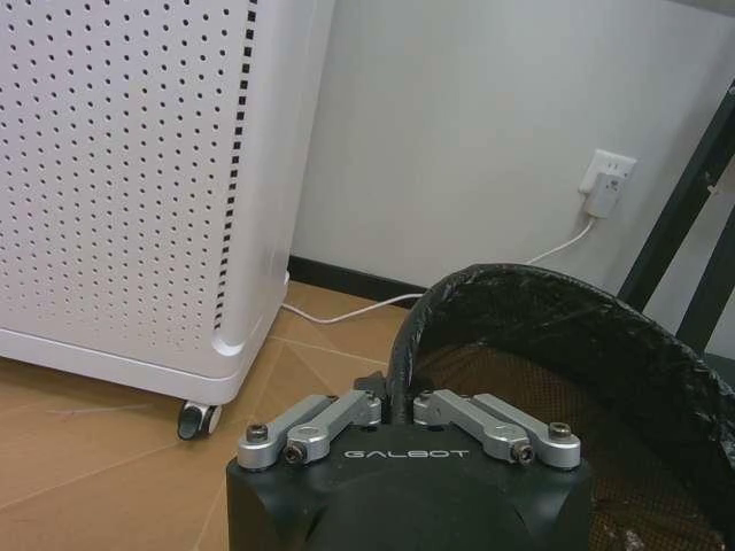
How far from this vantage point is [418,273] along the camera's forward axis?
1010 mm

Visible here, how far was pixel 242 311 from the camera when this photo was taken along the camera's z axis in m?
0.53

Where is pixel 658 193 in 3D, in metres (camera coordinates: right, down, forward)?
(0.578, -0.178, 0.896)

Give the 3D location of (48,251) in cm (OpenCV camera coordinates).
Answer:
(-34.9, -3.3, 48.5)

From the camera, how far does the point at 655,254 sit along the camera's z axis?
82.3 cm

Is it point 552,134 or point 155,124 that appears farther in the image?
point 552,134

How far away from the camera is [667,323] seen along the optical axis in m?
1.01

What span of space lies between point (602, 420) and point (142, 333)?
47.6 centimetres

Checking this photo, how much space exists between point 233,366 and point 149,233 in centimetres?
18.6

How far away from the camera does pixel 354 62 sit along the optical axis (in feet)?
2.75

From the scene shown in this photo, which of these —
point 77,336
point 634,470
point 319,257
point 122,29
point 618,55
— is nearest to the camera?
point 634,470

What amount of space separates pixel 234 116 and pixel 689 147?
2.837ft

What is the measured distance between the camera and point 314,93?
61.3 cm

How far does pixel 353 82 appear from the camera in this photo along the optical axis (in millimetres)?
852

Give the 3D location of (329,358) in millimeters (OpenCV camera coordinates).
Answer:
(-73, 136, 806)

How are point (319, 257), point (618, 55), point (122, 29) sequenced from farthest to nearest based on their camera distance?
point (319, 257)
point (618, 55)
point (122, 29)

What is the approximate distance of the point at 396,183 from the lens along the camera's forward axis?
0.93 m

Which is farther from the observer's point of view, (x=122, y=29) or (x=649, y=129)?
(x=649, y=129)

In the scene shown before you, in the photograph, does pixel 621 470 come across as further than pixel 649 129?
No

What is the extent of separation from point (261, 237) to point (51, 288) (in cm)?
24.5

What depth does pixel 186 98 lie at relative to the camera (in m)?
0.41

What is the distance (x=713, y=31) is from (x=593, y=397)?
2.711ft

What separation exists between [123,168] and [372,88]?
0.55 m
